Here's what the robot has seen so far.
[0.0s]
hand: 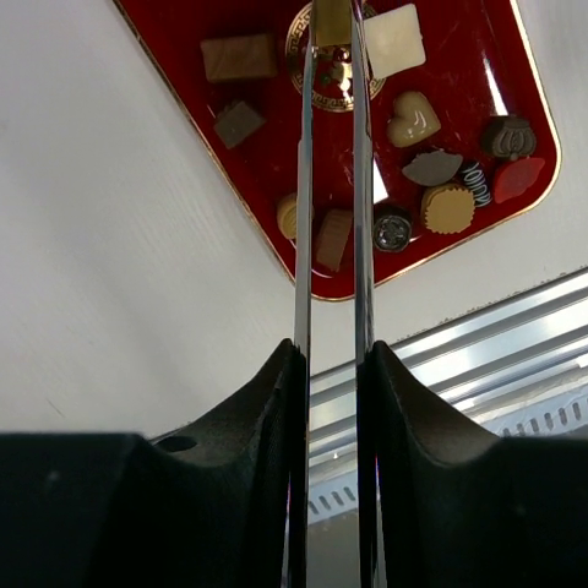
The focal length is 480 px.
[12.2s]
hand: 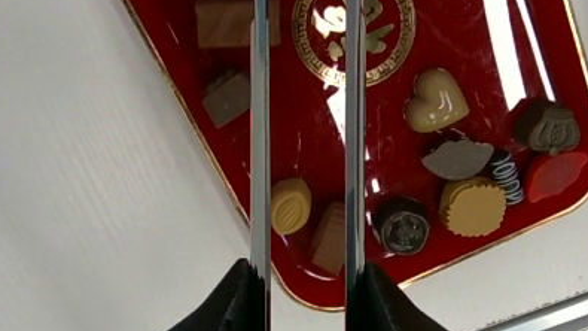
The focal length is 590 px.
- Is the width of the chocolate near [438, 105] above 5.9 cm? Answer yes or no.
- no
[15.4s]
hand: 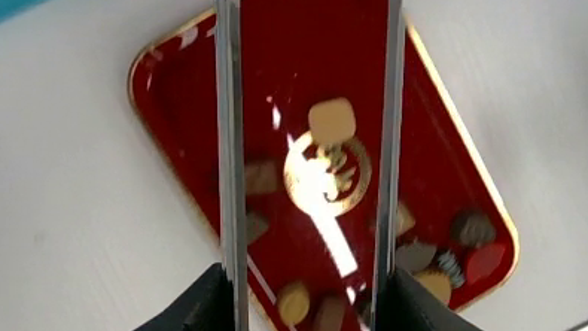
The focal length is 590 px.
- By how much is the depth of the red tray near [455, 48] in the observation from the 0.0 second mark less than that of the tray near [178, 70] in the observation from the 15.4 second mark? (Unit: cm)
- 10.6 cm
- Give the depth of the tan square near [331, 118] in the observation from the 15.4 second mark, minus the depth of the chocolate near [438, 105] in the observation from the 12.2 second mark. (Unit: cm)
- 9.6 cm
